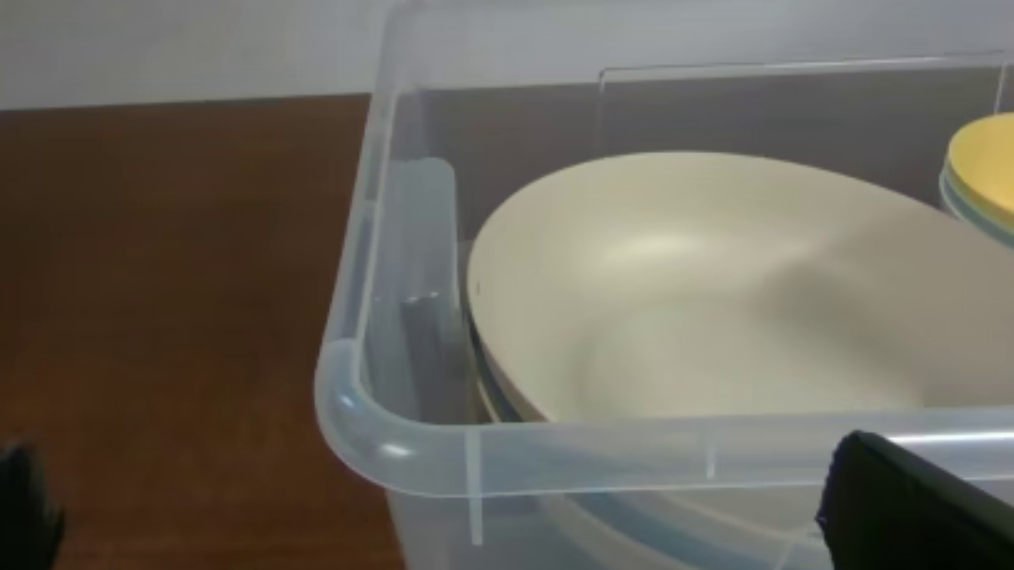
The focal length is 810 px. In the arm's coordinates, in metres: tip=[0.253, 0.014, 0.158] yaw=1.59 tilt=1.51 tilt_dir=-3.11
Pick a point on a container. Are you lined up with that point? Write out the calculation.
Container: pixel (830, 76)
Where the gripper would land, going straight down: below the picture
Error right in the picture ≈ 0.180 m
Error up in the picture ≈ 0.303 m
Picture right, in the arm's axes = (cos(yaw), sin(yaw)) = (cos(1.59), sin(1.59)) = (-0.019, 1.000)
Picture up, in the arm's axes = (-sin(yaw), cos(yaw)) = (-1.000, -0.019)
Move = error right · picture right + error up · picture up = 0.180 · (-0.019, 1.000) + 0.303 · (-1.000, -0.019) = (-0.306, 0.174) m
New position = tip + move = (0.253, 0.014) + (-0.306, 0.174) = (-0.053, 0.188) m
Distance to move = √((-0.306)² + 0.174²) = 0.352 m
Lined up (within 0.02 m)? 0.352 ≥ 0.02, so no
